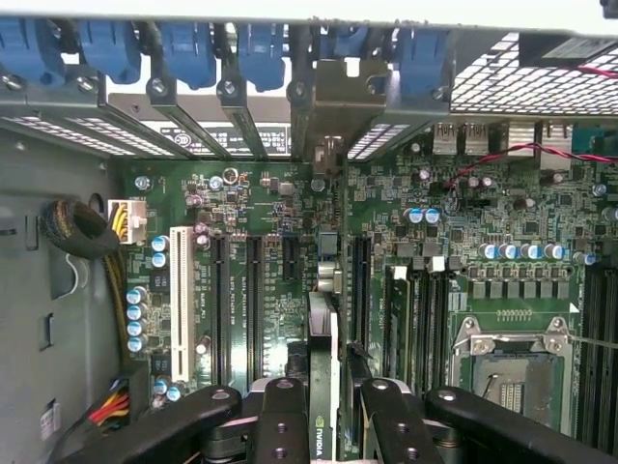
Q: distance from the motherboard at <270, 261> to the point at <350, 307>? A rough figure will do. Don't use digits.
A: fifty-four millimetres
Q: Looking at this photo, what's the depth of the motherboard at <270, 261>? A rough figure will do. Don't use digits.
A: two hundred twenty-one millimetres
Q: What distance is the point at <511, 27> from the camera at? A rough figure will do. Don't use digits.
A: seventy-one millimetres
